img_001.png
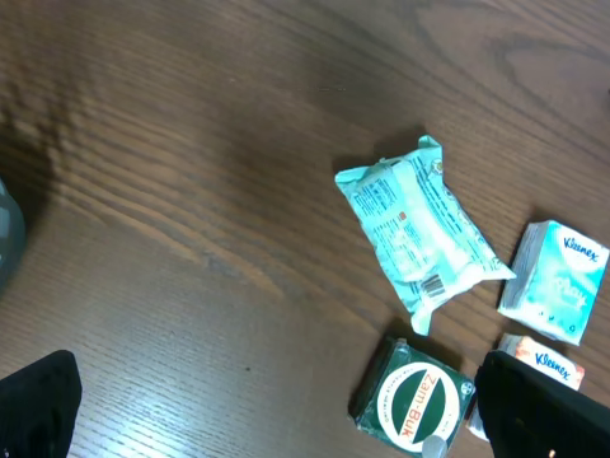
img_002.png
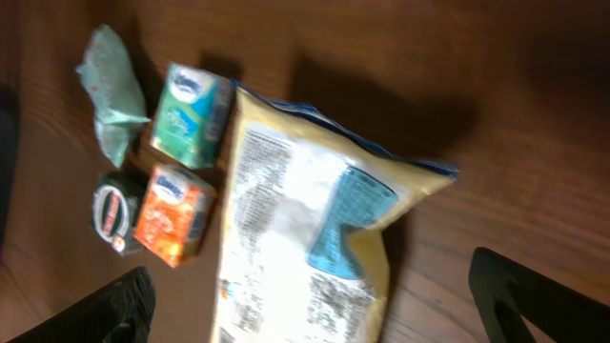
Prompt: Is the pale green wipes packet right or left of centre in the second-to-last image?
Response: right

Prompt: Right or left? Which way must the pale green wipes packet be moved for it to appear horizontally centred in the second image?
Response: right

